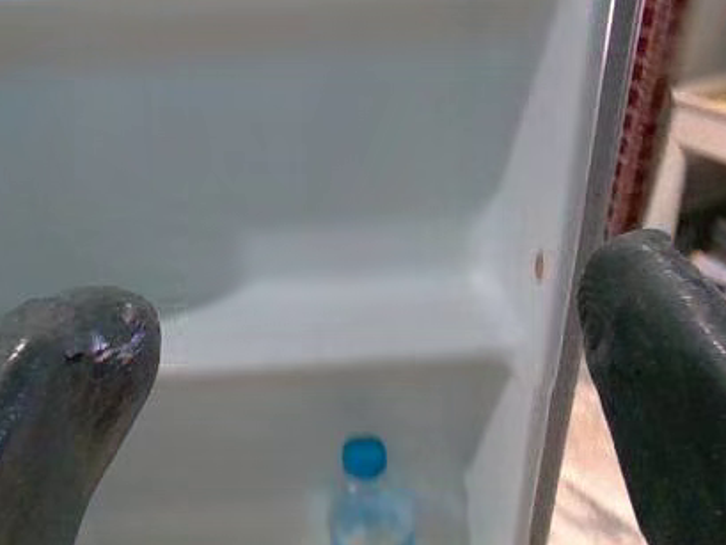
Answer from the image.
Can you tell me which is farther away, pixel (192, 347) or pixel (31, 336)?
pixel (192, 347)

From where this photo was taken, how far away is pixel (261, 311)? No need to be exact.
420 millimetres

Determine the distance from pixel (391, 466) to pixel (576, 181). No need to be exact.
236 millimetres

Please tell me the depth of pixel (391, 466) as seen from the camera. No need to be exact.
486 millimetres

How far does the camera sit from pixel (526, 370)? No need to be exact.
416 millimetres

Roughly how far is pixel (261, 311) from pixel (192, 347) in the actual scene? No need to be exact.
47 millimetres

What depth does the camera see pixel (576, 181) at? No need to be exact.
349 millimetres

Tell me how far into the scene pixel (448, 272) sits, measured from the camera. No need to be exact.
433 millimetres

